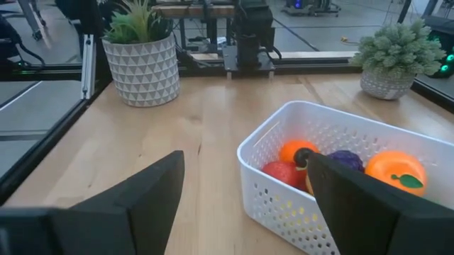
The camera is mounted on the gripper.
The photo places the tupperware at (289, 207) at a depth of 20.0 centimeters.
Lining the jaws up with the tupperware at (289, 207) requires a translation of 4.5 centimeters to the right and 8.1 centimeters down.
